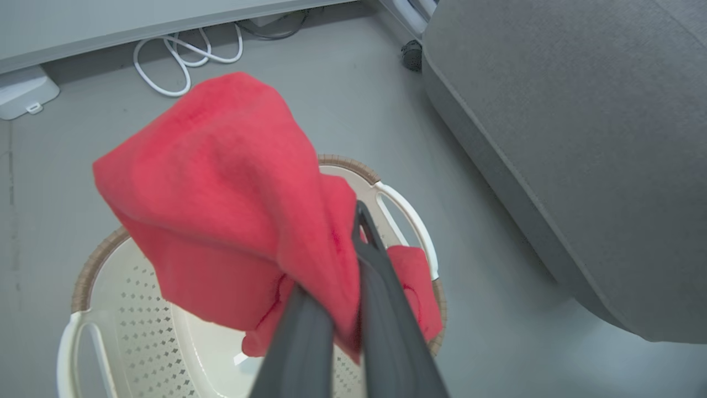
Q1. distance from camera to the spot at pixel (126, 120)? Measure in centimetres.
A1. Roughly 43.0 centimetres.

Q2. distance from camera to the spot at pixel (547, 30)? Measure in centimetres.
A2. Roughly 28.9 centimetres.

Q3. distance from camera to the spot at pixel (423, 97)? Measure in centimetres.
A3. Roughly 58.7 centimetres.

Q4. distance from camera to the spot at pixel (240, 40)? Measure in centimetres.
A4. Roughly 53.9 centimetres.

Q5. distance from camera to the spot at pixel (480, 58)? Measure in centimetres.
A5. Roughly 36.9 centimetres.

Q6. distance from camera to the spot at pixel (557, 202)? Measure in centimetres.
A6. Roughly 34.2 centimetres.

